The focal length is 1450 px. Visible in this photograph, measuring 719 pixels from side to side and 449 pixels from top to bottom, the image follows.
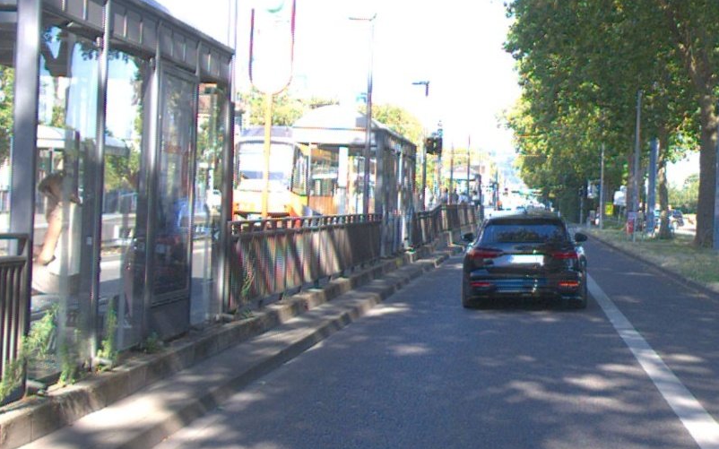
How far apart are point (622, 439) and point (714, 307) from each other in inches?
483

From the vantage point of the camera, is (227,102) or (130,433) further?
(227,102)

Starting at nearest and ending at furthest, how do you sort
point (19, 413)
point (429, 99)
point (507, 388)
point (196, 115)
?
point (19, 413) → point (507, 388) → point (196, 115) → point (429, 99)

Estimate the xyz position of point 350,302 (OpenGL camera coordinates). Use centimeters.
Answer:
(-11, -104, -2040)

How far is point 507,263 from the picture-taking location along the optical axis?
20319mm

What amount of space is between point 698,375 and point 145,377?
4.95 meters

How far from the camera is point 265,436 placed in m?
9.60

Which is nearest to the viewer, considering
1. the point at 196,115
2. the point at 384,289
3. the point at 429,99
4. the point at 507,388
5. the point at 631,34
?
the point at 507,388

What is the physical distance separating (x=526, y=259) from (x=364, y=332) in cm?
389

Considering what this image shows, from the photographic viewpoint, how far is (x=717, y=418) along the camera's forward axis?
33.5 feet

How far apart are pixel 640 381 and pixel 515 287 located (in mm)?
7900

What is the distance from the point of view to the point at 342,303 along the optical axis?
20429mm

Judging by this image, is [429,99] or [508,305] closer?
[508,305]

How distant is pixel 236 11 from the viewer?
50.6 ft

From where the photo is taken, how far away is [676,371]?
13063 millimetres

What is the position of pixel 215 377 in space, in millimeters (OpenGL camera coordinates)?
(-1133, -1164, -11866)

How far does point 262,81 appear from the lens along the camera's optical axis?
1826cm

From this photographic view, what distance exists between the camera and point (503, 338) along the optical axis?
652 inches

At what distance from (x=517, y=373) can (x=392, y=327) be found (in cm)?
516

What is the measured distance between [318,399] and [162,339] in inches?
52.7

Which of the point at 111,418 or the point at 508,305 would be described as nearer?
the point at 111,418

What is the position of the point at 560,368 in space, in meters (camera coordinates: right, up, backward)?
(1.87, -1.29, -13.43)

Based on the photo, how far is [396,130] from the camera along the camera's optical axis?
3586 cm
